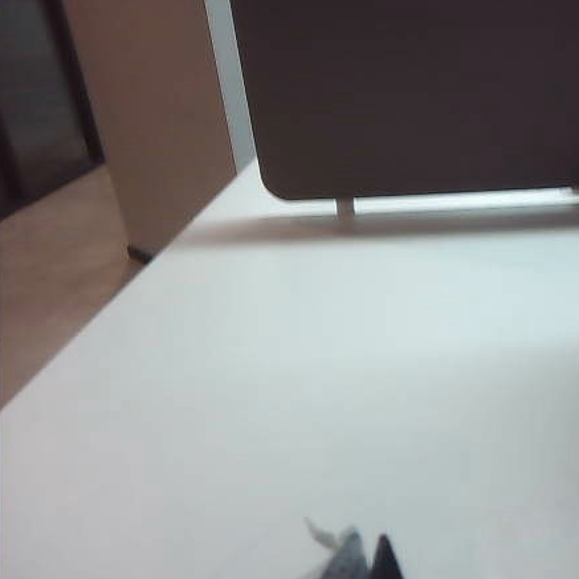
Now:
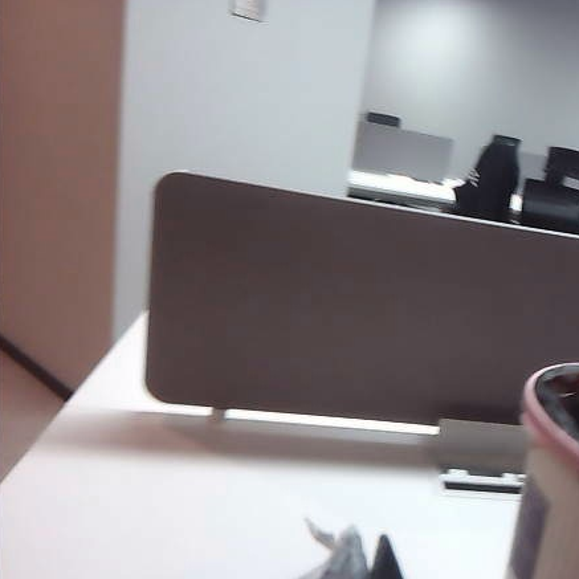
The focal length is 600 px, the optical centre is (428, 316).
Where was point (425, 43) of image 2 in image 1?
out of view
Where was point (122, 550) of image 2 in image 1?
[264, 307]
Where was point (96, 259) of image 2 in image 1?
[216, 156]
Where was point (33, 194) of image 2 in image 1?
[149, 107]
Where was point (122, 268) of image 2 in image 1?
[241, 159]
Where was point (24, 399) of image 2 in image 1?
hidden
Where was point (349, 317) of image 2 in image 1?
[467, 58]
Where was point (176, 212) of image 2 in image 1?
out of view
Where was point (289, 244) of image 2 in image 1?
out of view
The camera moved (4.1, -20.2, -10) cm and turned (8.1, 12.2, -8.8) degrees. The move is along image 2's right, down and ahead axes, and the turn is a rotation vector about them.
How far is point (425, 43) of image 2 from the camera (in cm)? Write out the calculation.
In image 1: out of view, so can't triangulate
Depth ≈ 506.3 cm
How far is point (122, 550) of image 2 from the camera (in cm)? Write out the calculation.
In image 1: (264, 307)
Lens distortion: small
Without the rotation = (264, 307) rotated by (-8.1, -12.2, 8.8) degrees = (112, 357)
Parallax in y = 357 - 550 = -193 px
Pixels from centre = 357 - 316 = 41 px
Depth = (focal length × move down - pixels from centre × move ahead) / parallax = (600 × (-20.2) - 41 × (-10)) / (-193) = (-12120 - (-410)) / (-193) = -11710 / (-193) = 60.7 cm
